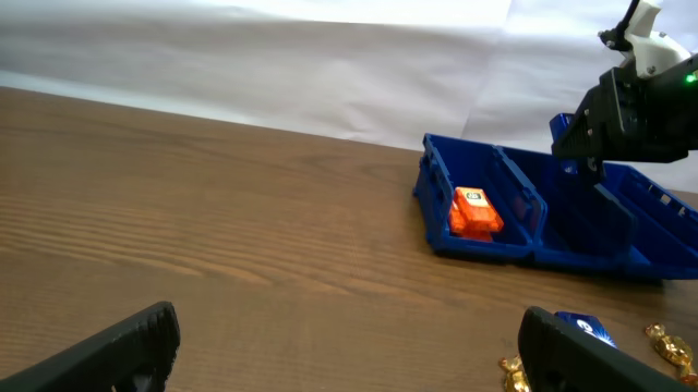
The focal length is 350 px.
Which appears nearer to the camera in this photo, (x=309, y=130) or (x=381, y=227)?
(x=381, y=227)

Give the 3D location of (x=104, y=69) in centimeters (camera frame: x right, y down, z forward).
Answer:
(-39.3, -21.2, 58.0)

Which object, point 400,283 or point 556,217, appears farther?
point 556,217

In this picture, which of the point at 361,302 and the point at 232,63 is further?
the point at 232,63

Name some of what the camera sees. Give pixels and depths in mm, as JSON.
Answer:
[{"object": "white backdrop", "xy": [273, 54], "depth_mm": 553}, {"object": "tray", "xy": [437, 207], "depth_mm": 395}]

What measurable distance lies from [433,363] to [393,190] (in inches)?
10.38

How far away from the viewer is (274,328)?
0.28 m

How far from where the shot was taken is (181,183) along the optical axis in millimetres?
434

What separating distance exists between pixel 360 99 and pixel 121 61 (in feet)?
1.30

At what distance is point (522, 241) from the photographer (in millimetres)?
373

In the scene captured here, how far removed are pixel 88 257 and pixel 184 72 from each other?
369 mm

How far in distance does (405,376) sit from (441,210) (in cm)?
17.9

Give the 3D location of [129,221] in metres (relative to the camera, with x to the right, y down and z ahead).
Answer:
(-0.219, 0.025, 0.362)

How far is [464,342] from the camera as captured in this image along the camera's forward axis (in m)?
0.30

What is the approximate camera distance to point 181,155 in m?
0.49

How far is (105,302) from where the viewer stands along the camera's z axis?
0.916 ft

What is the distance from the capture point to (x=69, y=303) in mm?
273

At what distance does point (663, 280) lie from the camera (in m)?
0.42
